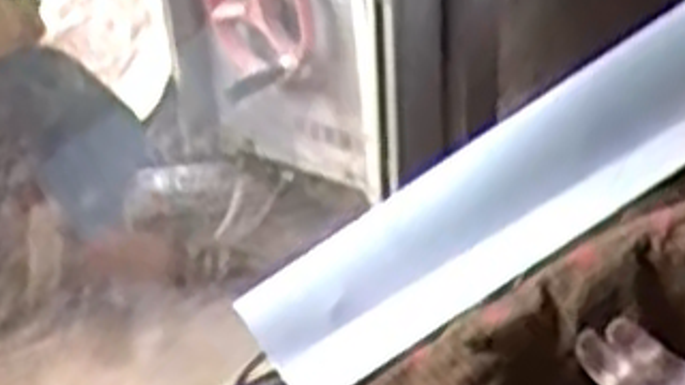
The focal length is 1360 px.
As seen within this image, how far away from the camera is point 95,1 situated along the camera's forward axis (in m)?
1.831

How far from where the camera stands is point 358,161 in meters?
1.589

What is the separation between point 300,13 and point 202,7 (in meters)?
0.186

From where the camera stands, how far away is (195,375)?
59.62 inches

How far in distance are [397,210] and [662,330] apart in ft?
0.871

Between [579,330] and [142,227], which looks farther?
[142,227]

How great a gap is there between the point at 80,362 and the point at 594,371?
2.066ft

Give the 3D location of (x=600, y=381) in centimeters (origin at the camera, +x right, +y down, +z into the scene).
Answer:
(19.7, 14.5, 103.8)

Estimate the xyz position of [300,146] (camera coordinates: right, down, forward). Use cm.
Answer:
(-5.0, -5.5, 161.7)

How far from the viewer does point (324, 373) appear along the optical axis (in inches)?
43.96

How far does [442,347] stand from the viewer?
3.415 ft

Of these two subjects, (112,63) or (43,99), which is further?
(112,63)

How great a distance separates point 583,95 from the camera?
4.096ft

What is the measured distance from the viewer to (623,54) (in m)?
1.255

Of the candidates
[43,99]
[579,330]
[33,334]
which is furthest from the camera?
[33,334]

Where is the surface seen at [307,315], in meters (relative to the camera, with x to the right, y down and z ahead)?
(-0.031, 0.107, 1.176)

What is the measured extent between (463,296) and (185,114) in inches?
28.13

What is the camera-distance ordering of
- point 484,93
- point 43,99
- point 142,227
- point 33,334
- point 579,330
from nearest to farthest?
point 579,330 → point 43,99 → point 484,93 → point 33,334 → point 142,227

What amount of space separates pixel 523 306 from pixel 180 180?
2.723 feet

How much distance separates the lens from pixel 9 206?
1109 mm

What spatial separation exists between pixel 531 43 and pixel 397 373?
0.482 metres

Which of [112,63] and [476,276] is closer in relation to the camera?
[476,276]

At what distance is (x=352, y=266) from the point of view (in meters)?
1.189
